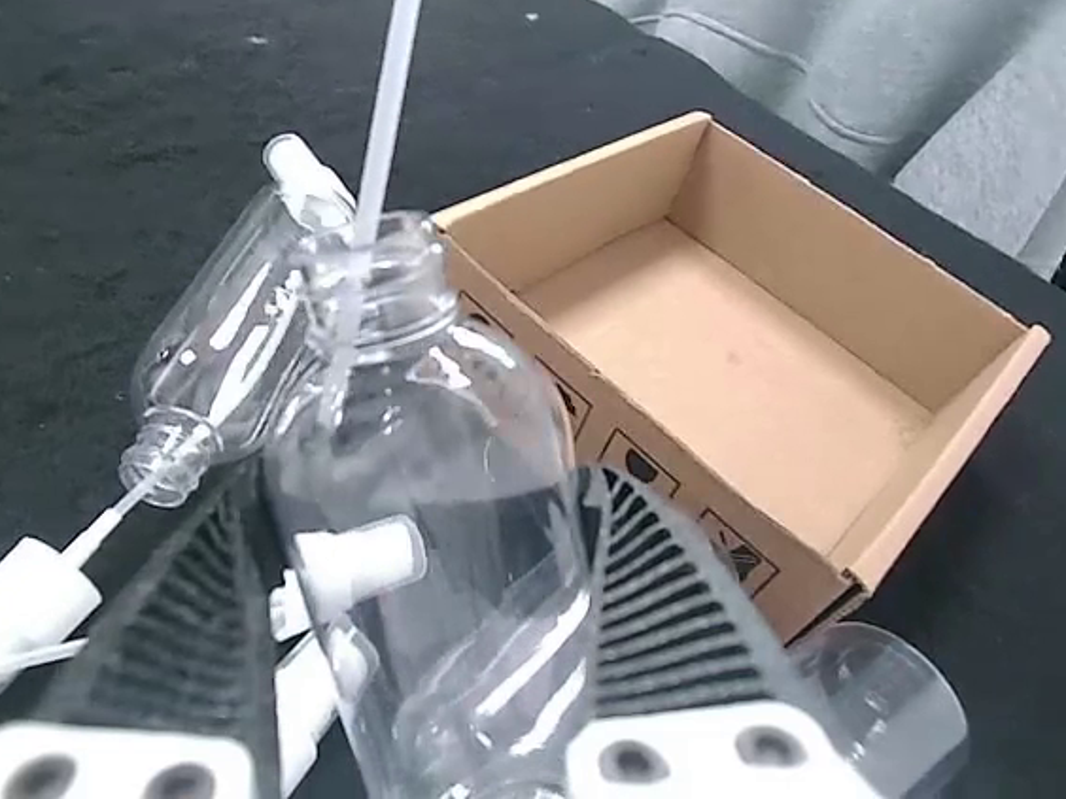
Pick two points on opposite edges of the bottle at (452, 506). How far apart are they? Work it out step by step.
Real size ~ 3.9 cm
Opposite edges: (282, 528), (569, 492)
Apparent size = sqrt((569 - 282)**2 + (528 - 492)**2) = 289 px
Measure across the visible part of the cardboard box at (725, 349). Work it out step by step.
Real size ~ 15.8 cm
Opposite edges: (500, 189), (936, 499)
Apparent size = sqrt((936 - 500)**2 + (499 - 189)**2) = 535 px
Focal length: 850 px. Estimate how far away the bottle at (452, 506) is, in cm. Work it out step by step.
Depth = focal length * real size / apparent size = 850 * 3.9 / 289 = 11.5 cm
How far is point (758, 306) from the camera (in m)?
0.36
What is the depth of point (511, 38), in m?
0.48
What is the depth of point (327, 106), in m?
0.40
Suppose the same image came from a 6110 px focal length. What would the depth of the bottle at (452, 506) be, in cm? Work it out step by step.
Depth = focal length * real size / apparent size = 6110 * 3.9 / 289 = 82.5 cm
